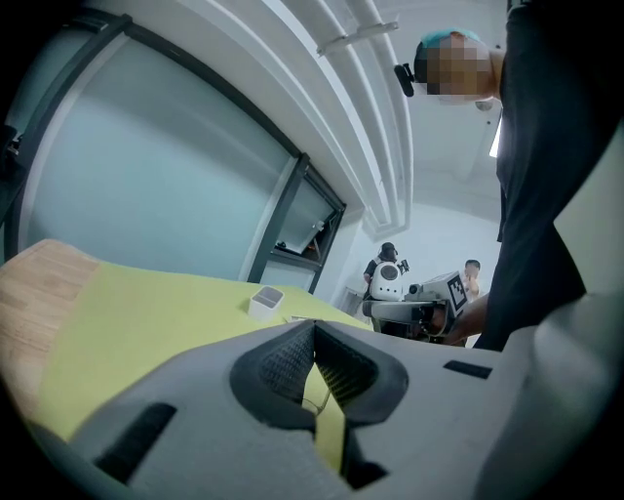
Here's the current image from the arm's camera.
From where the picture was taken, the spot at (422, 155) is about one hundred ninety-six centimetres away.
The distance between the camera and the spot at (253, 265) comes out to one hundred ten centimetres.
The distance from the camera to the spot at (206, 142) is sixty-four centimetres.
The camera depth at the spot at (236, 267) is one hundred six centimetres.
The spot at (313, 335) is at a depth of ten centimetres.
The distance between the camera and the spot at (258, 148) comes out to ninety-one centimetres.
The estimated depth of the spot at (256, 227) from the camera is one hundred ten centimetres.
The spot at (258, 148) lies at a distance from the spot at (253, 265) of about eighty-seven centimetres.
